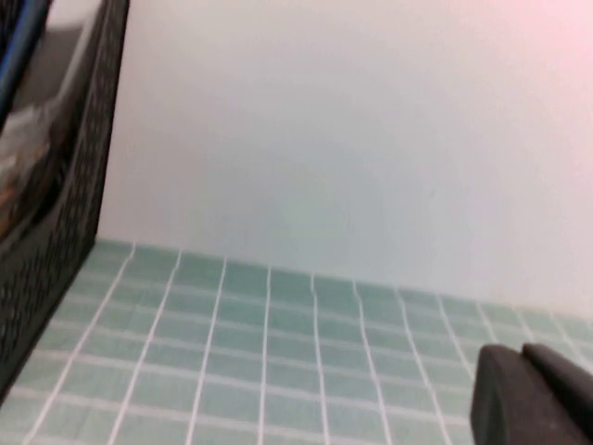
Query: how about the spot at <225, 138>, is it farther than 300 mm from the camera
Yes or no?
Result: yes
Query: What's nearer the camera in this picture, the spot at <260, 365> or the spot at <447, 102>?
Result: the spot at <260, 365>
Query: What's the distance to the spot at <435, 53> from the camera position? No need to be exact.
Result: 458 mm
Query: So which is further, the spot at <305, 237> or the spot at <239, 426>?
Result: the spot at <305, 237>
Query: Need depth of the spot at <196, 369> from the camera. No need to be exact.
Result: 390 mm
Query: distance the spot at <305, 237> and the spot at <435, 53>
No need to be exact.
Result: 197 mm
